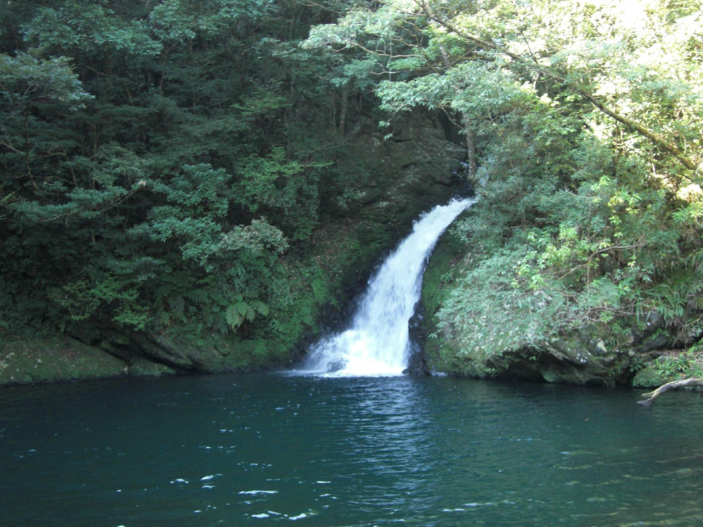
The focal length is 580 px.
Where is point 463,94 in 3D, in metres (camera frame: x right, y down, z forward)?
(2.43, -3.69, 12.57)

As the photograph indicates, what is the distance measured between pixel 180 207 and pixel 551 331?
9745 millimetres

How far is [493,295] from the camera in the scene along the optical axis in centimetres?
1277

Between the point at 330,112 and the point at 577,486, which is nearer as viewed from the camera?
the point at 577,486

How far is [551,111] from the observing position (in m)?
12.3

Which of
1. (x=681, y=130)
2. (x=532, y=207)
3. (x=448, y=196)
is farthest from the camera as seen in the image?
(x=448, y=196)

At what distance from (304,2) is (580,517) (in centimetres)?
1813

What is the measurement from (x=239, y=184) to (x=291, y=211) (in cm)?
173

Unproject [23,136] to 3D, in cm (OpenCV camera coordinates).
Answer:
(-801, -310, 1412)

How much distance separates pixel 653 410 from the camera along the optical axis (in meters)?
9.14

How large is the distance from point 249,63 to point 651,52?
12.3m

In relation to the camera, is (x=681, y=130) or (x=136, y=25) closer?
(x=681, y=130)

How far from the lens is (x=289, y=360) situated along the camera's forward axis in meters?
15.7

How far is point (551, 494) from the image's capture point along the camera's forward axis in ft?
19.7

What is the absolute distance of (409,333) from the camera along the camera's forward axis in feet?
47.7

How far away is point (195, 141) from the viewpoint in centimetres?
1585

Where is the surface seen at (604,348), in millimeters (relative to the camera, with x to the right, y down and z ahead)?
(4859, 1634, 11089)

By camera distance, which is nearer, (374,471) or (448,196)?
(374,471)

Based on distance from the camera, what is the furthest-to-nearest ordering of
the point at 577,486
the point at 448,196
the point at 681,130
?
the point at 448,196 > the point at 681,130 > the point at 577,486

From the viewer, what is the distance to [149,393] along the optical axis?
1254 centimetres

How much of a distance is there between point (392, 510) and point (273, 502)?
4.08 feet

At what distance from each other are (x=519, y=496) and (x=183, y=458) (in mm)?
4297

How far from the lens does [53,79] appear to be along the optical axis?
12598 mm
